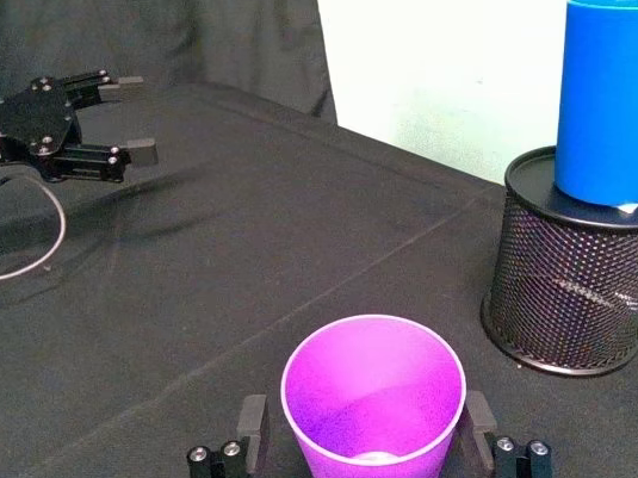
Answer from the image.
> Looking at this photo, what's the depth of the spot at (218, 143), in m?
0.578 m.
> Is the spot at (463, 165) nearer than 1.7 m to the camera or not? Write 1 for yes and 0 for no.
1
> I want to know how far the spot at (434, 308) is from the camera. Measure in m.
0.304 m.
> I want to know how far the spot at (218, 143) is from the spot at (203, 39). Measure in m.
0.326 m.
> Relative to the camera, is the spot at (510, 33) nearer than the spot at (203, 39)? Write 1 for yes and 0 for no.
1
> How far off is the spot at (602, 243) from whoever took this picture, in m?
0.202 m.
